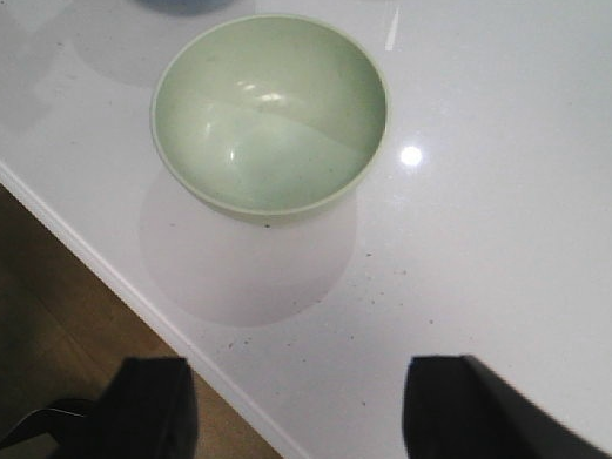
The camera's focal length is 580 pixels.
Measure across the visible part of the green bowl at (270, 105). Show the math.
Physical size ≈ 12.8 cm
Edge pixels: (152, 116), (385, 116)
Apparent size = 385 - 152 = 233 px
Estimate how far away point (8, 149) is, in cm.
38.7
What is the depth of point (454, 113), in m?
0.40
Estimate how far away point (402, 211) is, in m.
0.37
